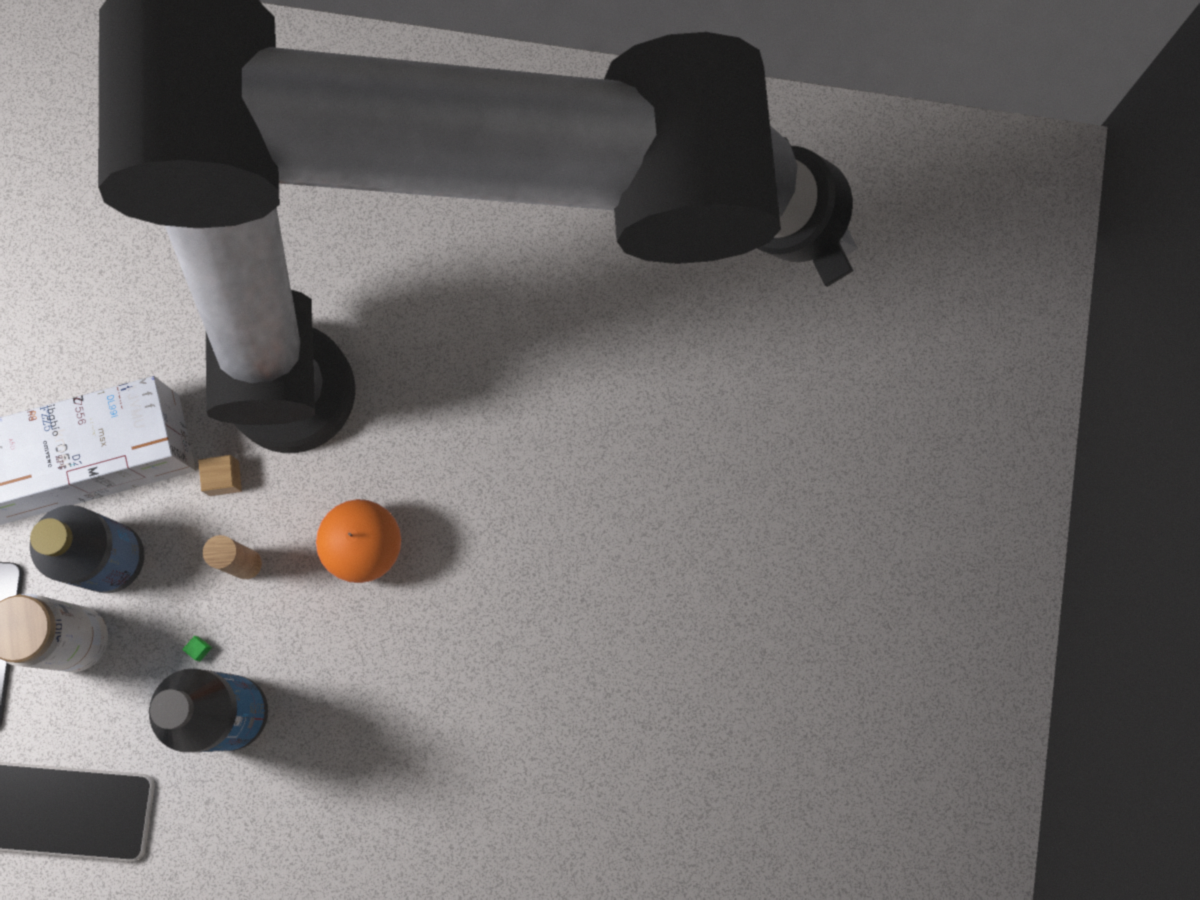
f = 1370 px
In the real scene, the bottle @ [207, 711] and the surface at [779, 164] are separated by twenty-five inches, point to point.
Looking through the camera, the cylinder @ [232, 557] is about forty-six inches away.
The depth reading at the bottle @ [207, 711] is forty-three inches.
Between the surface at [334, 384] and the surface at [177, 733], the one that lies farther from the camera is the surface at [334, 384].
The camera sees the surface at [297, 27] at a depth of fifty-four inches.
